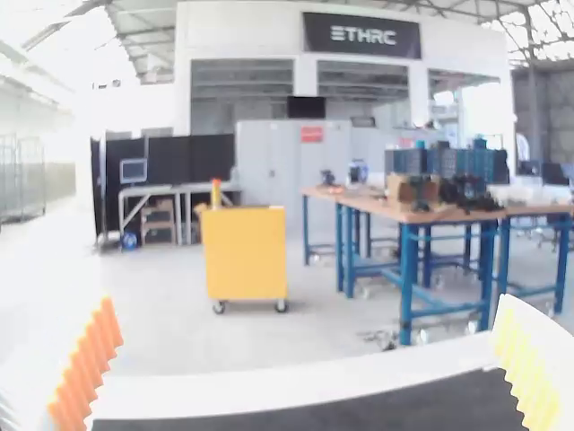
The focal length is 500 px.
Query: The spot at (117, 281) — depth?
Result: 216 inches
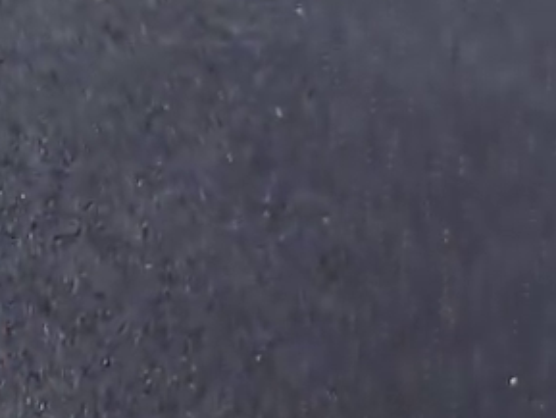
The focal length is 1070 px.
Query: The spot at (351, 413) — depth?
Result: 9 inches
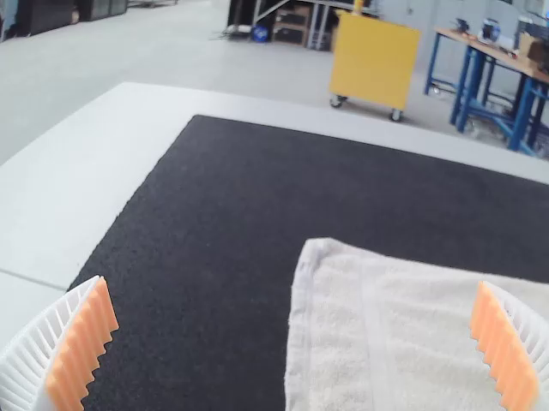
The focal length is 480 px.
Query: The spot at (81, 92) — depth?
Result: 139 inches
